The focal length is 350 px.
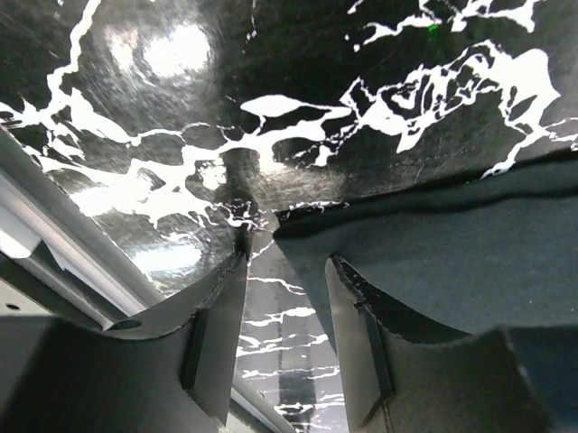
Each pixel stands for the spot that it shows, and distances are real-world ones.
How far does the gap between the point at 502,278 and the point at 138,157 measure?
6.17 inches

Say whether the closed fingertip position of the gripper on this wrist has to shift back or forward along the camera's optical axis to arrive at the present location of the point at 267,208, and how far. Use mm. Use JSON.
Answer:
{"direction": "back", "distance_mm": 19}

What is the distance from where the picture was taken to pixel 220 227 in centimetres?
13.8

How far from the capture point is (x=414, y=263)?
0.15 m

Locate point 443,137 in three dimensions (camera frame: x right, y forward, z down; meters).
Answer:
(0.046, 0.105, -0.025)

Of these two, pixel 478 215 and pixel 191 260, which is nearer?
pixel 478 215

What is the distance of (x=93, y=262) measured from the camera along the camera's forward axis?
6.22 inches

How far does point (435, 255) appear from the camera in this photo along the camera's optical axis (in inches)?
5.71

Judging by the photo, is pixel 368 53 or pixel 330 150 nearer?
pixel 368 53

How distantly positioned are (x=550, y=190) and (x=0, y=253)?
0.728ft

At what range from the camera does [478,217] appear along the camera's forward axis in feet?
0.42

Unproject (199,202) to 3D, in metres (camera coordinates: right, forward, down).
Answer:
(-0.033, 0.129, -0.006)

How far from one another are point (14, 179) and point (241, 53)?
9.6 centimetres

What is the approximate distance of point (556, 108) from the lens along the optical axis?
98mm

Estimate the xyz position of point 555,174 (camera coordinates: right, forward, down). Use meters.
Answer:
(0.087, 0.113, -0.015)

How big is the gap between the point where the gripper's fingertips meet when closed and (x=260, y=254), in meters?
0.01

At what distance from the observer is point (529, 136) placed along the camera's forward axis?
0.10 meters

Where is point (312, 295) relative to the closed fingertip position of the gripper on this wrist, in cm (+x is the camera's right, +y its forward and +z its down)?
(1.3, 2.2, 1.7)

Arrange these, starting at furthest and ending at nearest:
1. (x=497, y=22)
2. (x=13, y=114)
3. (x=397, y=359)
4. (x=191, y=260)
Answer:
(x=191, y=260) > (x=13, y=114) > (x=497, y=22) > (x=397, y=359)

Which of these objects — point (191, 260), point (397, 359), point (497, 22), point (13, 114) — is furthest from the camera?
point (191, 260)

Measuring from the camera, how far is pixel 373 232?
136mm

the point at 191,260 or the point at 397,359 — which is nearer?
the point at 397,359

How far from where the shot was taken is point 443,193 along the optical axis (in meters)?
0.12

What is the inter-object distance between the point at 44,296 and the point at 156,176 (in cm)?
10.8

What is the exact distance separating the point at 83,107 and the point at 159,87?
25 millimetres

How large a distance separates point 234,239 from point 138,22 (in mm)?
82

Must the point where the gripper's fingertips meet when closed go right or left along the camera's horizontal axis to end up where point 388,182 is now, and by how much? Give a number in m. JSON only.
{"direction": "right", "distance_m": 0.035}
